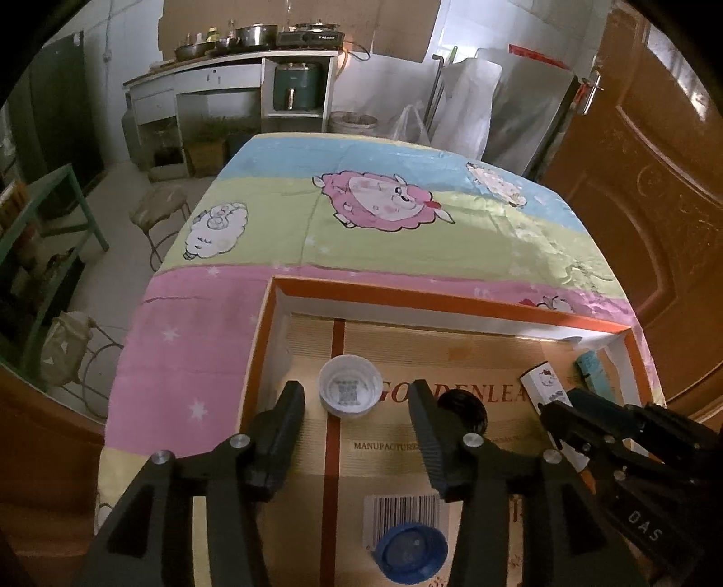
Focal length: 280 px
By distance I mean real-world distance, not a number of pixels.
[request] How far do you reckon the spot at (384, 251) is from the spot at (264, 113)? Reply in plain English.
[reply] About 143.3 cm apart.
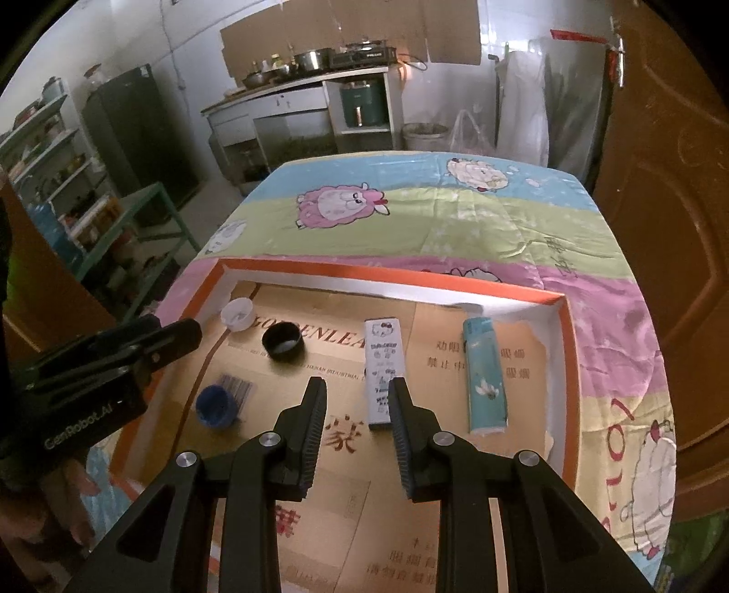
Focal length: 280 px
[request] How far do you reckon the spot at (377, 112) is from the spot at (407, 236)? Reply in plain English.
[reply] About 142.1 cm apart.
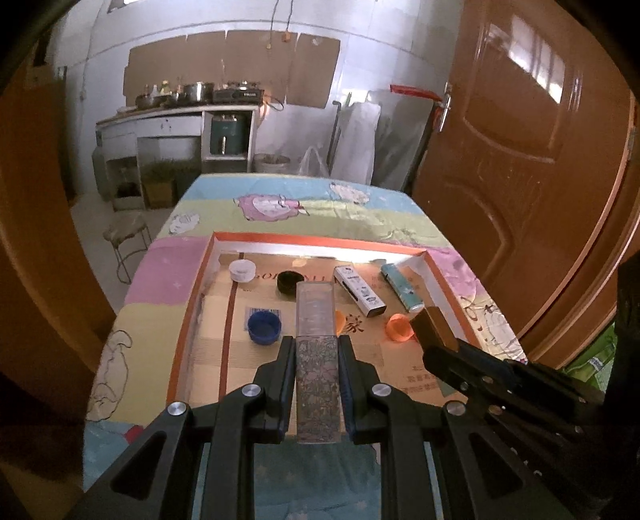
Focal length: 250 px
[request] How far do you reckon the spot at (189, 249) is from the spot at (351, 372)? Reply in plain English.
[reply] About 28.6 cm apart.
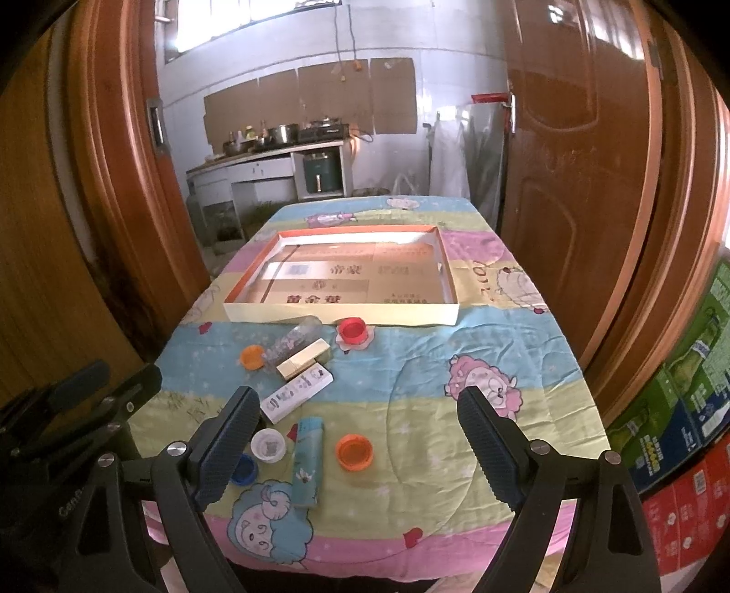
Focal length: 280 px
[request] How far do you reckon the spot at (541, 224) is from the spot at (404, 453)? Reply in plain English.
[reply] About 87.7 cm apart.
